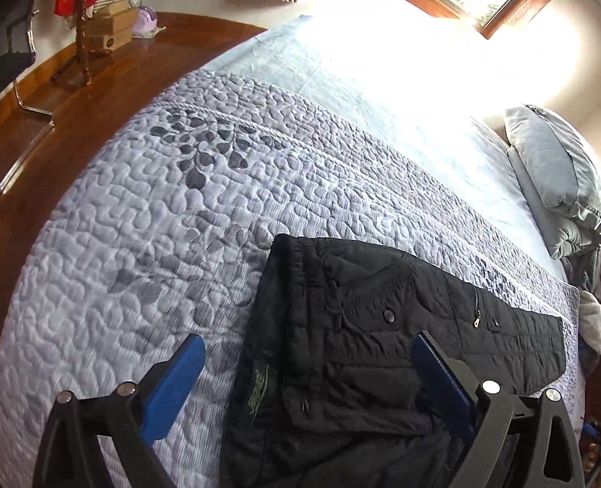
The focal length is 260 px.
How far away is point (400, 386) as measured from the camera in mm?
206

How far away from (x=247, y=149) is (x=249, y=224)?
0.383 feet

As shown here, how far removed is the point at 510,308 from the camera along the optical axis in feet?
1.263

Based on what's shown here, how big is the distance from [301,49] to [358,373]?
2.488ft

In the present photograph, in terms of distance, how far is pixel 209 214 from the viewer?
0.251m

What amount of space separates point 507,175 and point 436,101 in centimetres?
44.3

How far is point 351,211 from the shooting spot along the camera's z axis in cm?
32.8

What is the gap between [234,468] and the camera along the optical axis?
137 mm

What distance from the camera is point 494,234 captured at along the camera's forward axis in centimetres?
52.4

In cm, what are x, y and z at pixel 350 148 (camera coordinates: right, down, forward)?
(8.3, -16.3, 40.8)

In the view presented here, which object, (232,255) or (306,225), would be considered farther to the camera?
(306,225)

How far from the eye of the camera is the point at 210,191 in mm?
265

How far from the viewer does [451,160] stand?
0.610 m

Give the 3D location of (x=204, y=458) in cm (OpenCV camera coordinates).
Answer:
(-7.9, 16.9, 14.0)

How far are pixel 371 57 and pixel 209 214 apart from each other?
3.011 feet

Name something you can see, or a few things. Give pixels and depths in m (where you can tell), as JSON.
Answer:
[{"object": "quilted grey-leaf quilt", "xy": [140, 235], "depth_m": 0.213}, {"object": "grey-white quilted bedspread", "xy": [111, 242], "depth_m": 0.199}, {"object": "grey pillow", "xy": [559, 172]}]

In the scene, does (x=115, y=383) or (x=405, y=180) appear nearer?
(x=115, y=383)

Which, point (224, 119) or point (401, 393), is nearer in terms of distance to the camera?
point (401, 393)
